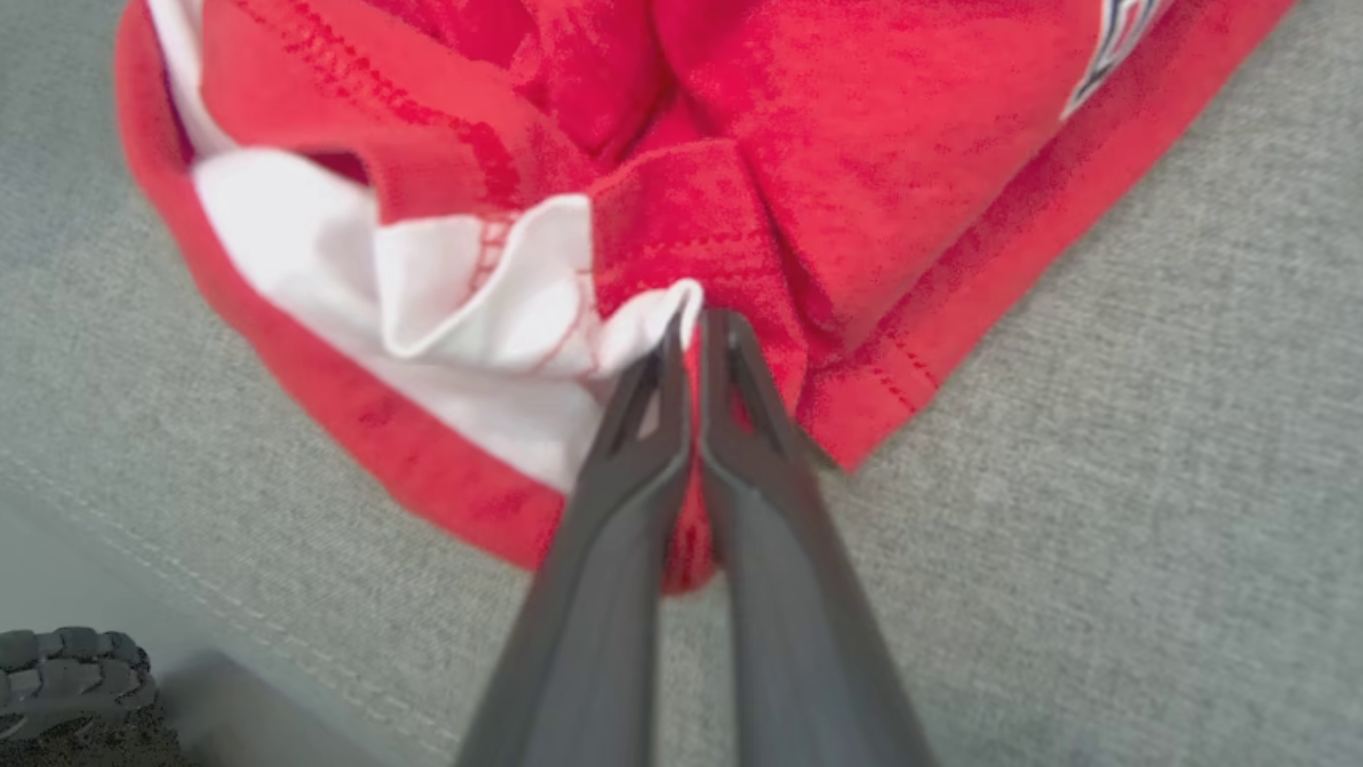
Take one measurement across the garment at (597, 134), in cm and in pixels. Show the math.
Real span ≈ 16.3 cm
Opposite edges: (122, 134), (1179, 134)
Span in the image = 1179 - 122 = 1057 px
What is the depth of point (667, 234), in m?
0.101
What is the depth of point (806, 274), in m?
0.102
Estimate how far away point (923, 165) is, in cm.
9.4
